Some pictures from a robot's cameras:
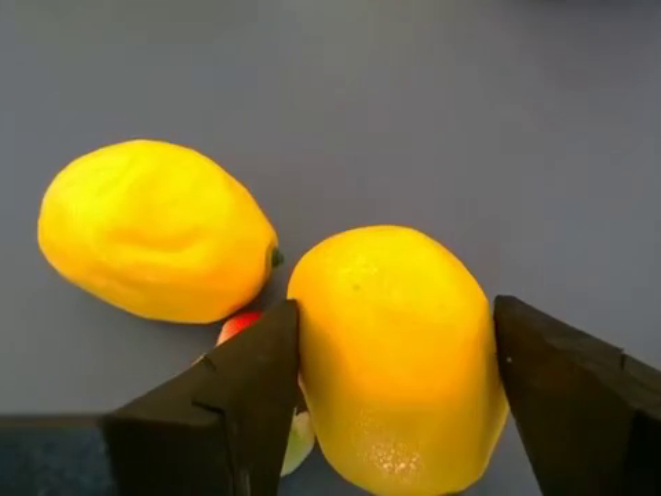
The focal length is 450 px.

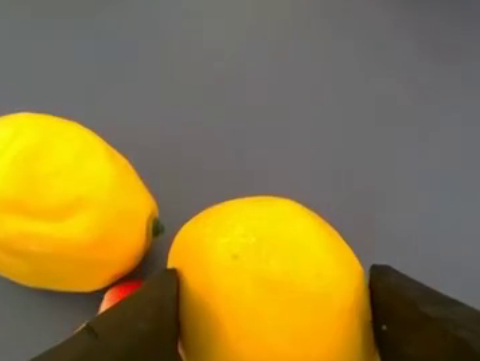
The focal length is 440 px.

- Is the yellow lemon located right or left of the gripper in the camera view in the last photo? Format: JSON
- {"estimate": "left"}
